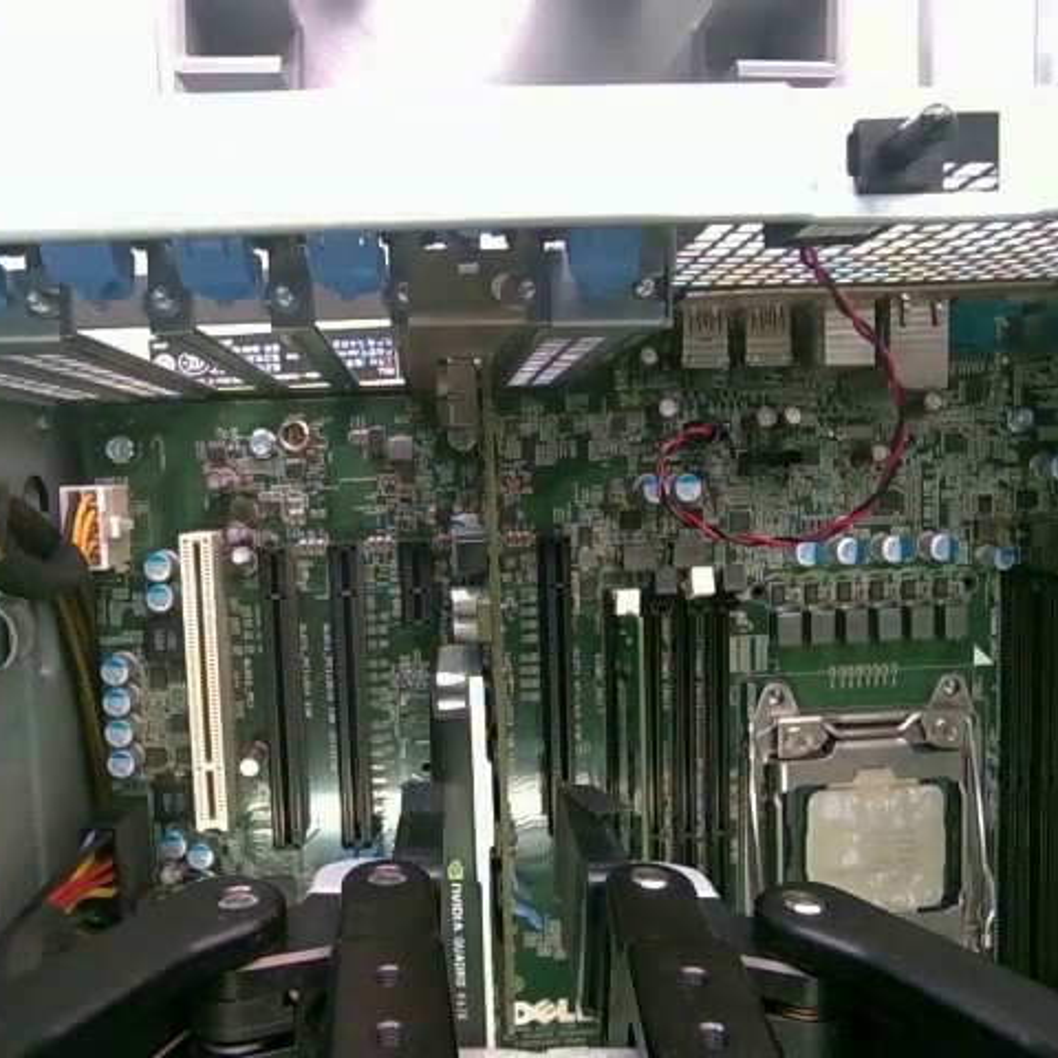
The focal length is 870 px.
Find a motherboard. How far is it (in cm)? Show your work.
Location: (785, 710)
Endpoints: (109, 715), (1007, 643)
Apparent size = √((1007 − 109)² + (715 − 643)²) = 901 px
Actual size ≈ 27.4 cm
Depth = focal length × actual size / apparent size = 870 × 27.4 / 901 = 26.5 cm
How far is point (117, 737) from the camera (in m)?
0.251
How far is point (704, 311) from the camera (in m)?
0.240
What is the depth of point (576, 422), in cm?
25.9
